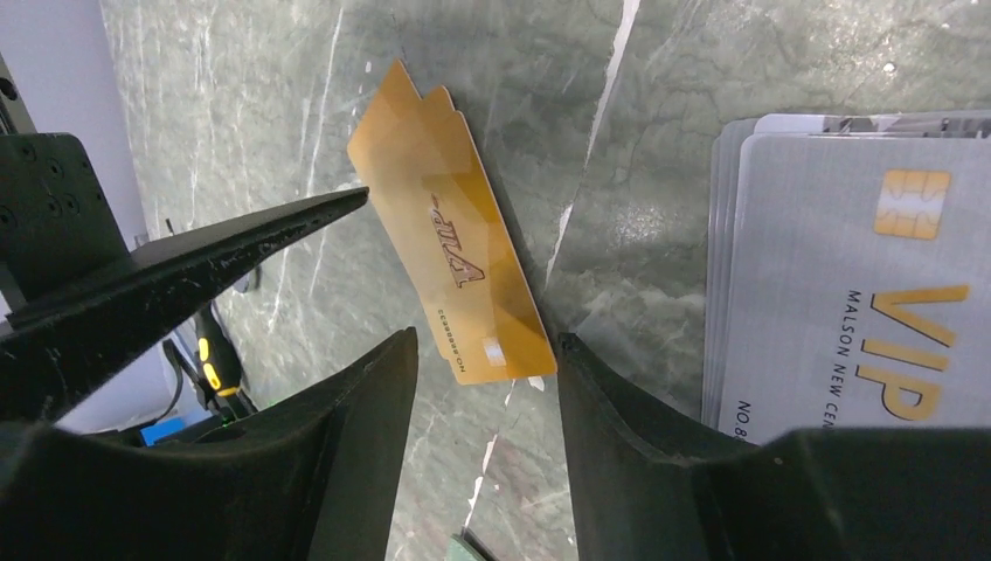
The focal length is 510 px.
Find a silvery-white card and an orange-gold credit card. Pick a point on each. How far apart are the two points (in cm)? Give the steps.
Silvery-white card: pixel (858, 350), depth ≈ 9.5 cm
Orange-gold credit card: pixel (414, 154), depth ≈ 17.4 cm
Difference in the image plane ≈ 11.3 cm
Depth difference = 17.4 - 9.5 = 7.9 cm
Straight-line distance = √(difference in the image plane² + depth difference²) = √(11.3² + 7.9²) = 13.8 cm
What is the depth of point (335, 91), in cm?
20.6
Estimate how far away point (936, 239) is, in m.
0.083
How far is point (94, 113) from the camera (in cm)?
49.0
